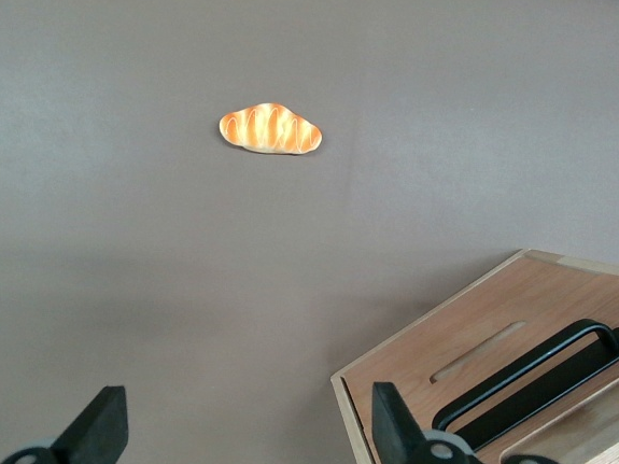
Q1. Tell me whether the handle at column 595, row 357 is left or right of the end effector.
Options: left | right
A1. right

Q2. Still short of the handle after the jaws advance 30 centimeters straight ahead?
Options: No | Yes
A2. No

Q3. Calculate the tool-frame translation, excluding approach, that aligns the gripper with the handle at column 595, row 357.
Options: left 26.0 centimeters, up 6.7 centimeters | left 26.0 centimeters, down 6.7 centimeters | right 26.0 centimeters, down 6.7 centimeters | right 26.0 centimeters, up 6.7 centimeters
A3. right 26.0 centimeters, down 6.7 centimeters

